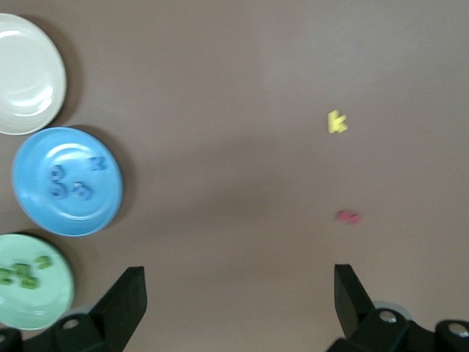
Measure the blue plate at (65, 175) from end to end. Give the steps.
Actual size ≈ 19.8 cm
Endpoints: (12, 182), (121, 182)
Apparent size = 121 - 12 = 109 px
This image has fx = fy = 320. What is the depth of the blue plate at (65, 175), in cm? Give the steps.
Distance from the camera = focal length × actual size / apparent size = 320 × 19.8 / 109 = 58.1 cm
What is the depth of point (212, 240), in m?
0.58
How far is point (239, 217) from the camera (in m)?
0.57
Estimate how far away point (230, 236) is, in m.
0.58
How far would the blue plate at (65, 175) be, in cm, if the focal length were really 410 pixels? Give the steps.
Distance from the camera = focal length × actual size / apparent size = 410 × 19.8 / 109 = 74.5 cm
